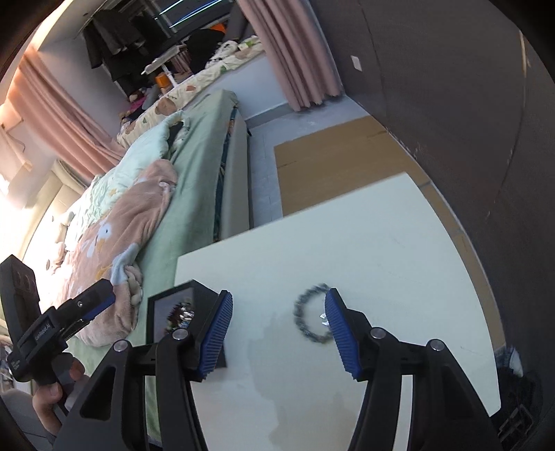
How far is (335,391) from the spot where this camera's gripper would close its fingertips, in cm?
15.4

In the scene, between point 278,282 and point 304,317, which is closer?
point 304,317

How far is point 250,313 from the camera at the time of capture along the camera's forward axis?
277 mm

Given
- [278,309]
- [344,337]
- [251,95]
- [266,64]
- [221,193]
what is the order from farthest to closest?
[251,95] > [266,64] > [221,193] > [278,309] > [344,337]

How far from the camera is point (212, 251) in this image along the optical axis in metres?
0.368

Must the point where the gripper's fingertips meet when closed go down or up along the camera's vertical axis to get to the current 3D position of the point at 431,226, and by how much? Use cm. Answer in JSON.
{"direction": "up", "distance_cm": 5.1}

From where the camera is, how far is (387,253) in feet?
0.789

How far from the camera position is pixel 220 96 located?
1.107 m

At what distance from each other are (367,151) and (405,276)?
0.950 m

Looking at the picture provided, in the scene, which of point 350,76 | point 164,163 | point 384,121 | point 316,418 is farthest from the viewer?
point 350,76

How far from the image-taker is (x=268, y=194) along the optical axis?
1.089 m

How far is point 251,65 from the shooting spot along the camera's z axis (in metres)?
1.182

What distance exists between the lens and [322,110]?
1374 mm

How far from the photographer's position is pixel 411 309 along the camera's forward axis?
0.194m

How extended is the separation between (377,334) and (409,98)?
0.953 meters

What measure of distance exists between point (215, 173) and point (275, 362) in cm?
65.2

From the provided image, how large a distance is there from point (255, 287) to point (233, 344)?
87 millimetres

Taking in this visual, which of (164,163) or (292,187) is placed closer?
(164,163)

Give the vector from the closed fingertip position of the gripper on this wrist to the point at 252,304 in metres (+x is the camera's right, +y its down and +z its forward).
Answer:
(-0.036, 0.056, 0.154)

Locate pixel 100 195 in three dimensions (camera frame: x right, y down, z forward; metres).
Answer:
(-1.000, -0.235, 0.877)

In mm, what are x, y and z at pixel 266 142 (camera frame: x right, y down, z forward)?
(-79, -675, 1404)

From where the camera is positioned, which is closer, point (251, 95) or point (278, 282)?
point (278, 282)

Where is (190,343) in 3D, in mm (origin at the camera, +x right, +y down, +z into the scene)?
(-32, 40, 68)

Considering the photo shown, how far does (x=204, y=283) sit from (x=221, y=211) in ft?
1.348

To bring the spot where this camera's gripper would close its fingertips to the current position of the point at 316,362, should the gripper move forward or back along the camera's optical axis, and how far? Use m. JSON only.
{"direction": "forward", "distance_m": 0.080}

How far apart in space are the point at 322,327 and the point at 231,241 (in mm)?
211

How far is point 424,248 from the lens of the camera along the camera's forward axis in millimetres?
219
